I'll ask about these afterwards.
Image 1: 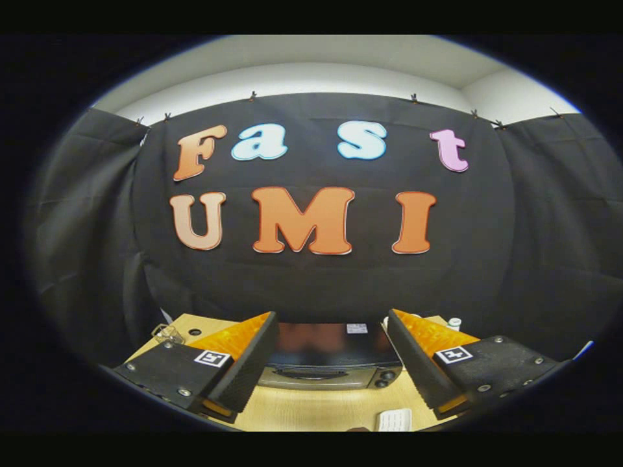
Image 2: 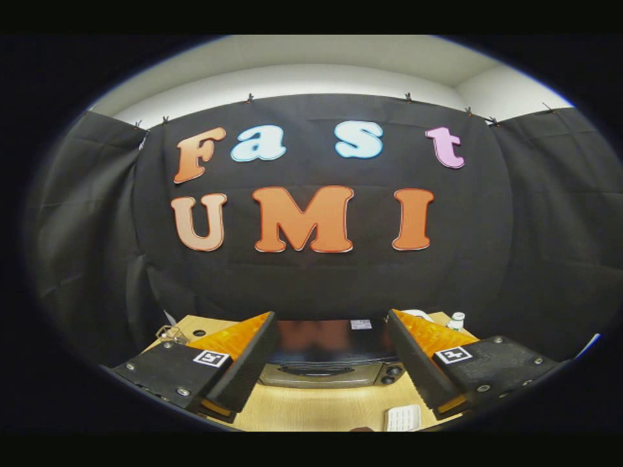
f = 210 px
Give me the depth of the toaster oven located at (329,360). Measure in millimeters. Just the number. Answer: 407
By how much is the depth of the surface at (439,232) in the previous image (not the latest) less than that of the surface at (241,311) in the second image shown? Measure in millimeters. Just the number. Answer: 158
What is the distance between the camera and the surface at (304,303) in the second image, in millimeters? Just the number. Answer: 914
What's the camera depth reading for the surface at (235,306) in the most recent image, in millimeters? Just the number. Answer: 955
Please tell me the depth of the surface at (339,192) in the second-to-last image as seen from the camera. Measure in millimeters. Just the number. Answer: 811
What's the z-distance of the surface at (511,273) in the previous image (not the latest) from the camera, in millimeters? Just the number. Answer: 762
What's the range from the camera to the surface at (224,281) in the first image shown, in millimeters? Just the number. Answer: 922
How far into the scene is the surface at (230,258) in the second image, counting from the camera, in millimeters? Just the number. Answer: 918
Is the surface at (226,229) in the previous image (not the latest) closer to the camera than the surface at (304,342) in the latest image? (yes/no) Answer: no
